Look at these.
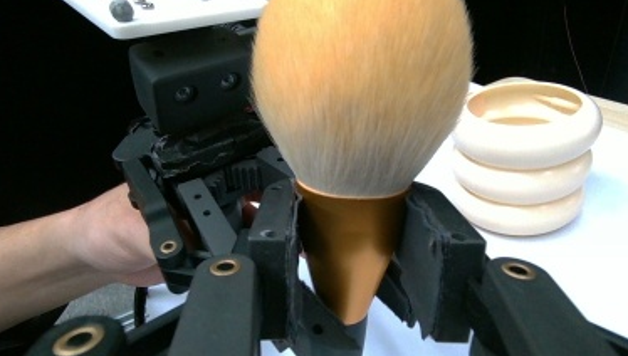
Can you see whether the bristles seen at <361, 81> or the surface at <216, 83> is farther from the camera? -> the surface at <216, 83>
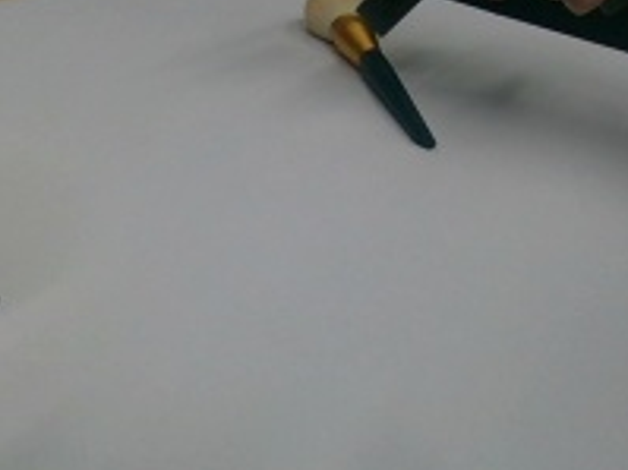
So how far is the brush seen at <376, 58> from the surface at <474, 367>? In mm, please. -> about 244 millimeters
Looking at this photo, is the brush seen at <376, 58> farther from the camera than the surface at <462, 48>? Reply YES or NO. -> NO
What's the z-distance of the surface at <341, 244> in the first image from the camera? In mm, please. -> about 84 millimeters
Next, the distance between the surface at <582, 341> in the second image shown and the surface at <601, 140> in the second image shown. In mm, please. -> about 198 millimeters
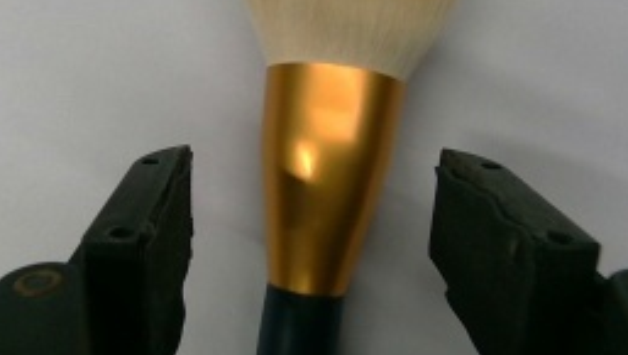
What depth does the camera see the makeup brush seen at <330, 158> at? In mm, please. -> about 106 millimeters
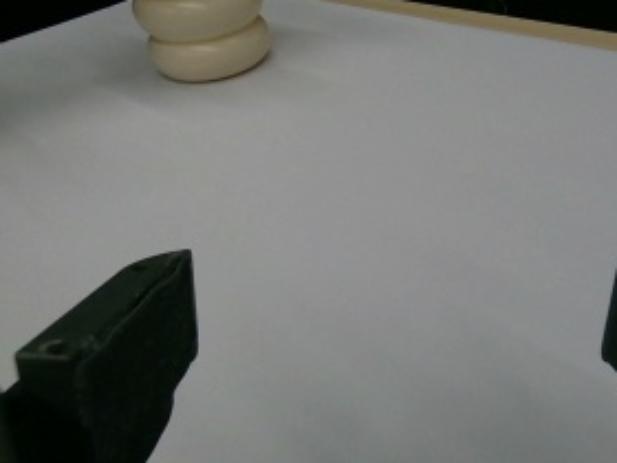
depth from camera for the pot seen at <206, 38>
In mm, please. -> about 375 millimeters
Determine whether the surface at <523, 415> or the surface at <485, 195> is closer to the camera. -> the surface at <523, 415>
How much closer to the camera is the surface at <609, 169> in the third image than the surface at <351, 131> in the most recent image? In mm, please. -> 182 millimeters
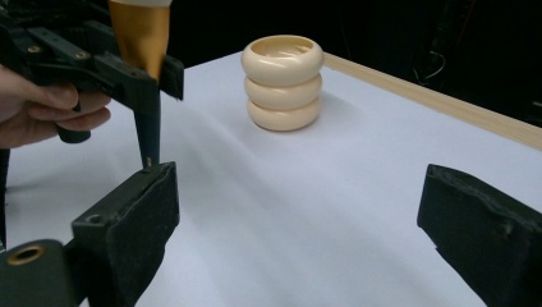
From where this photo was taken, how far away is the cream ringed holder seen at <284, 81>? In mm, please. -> about 316 millimeters
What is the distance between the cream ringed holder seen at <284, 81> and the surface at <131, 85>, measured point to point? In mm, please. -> about 195 millimeters
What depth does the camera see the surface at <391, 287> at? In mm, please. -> about 208 millimeters
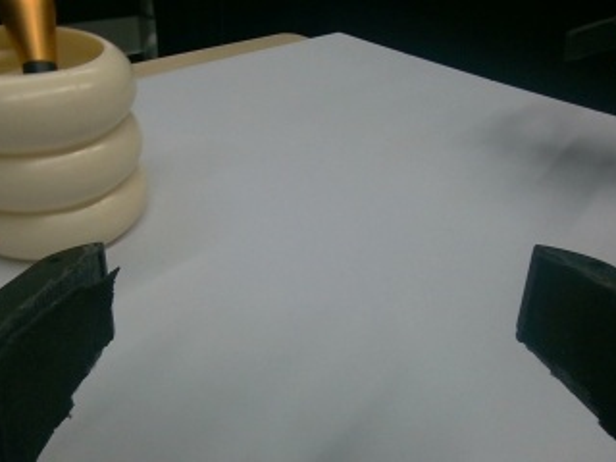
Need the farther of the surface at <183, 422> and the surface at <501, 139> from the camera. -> the surface at <501, 139>
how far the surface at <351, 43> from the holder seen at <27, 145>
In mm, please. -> about 553 millimeters
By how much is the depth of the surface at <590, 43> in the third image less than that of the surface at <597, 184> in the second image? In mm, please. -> 251 millimeters
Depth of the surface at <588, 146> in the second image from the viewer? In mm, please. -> about 416 millimeters
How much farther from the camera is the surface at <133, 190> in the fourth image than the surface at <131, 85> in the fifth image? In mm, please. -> 144 millimeters
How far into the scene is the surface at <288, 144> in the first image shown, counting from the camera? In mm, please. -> about 75 millimeters
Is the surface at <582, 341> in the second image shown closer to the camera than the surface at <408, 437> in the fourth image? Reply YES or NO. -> NO
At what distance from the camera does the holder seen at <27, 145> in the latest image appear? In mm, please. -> about 175 millimeters
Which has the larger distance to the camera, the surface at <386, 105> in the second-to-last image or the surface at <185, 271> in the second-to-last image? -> the surface at <386, 105> in the second-to-last image
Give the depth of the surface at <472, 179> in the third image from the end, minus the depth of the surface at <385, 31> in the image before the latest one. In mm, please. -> -1097 millimeters
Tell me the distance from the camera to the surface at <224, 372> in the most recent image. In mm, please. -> about 183 millimeters
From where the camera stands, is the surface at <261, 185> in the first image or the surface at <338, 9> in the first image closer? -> the surface at <338, 9> in the first image
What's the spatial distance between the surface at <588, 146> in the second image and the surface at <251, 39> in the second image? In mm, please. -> about 228 millimeters
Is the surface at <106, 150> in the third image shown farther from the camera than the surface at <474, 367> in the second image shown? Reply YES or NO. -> NO
